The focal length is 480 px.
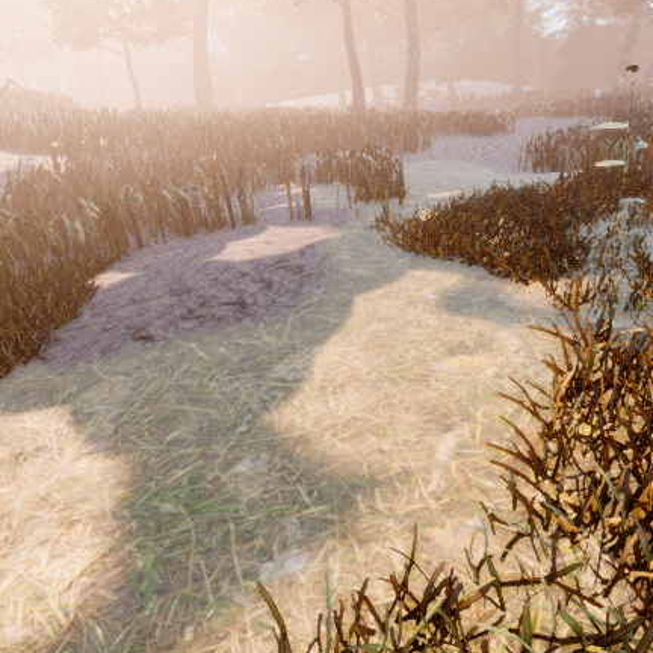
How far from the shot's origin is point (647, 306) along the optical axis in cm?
510

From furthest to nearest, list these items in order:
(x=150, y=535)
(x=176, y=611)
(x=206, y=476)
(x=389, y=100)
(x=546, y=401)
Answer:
(x=389, y=100)
(x=546, y=401)
(x=206, y=476)
(x=150, y=535)
(x=176, y=611)

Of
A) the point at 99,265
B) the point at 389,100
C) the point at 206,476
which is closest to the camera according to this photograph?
the point at 206,476

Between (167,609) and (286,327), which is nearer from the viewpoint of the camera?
(167,609)

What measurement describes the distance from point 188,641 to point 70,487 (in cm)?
161

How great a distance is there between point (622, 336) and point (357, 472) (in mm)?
3113

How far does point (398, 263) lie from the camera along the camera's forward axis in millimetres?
7192

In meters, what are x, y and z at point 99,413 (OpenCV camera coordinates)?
(-1.96, 0.74, 4.28)

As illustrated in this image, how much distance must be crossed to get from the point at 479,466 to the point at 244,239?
7.61 m

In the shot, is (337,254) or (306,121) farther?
(306,121)

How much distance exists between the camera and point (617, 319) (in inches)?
195

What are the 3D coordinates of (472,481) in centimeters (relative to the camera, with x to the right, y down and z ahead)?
(91, 96, 303)

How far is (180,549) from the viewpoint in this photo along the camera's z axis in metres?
2.82

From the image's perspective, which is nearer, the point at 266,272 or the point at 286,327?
the point at 286,327

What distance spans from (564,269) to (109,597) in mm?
5944

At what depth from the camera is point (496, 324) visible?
16.6ft

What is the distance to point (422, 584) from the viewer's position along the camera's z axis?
96.2 inches

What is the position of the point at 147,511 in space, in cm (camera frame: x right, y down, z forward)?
(-112, 116, 313)

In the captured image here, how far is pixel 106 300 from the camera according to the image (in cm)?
716

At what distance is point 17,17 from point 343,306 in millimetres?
56734

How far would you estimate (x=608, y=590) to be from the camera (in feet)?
7.27

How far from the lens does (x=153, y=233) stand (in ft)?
36.1

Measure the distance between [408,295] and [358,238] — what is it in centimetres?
310
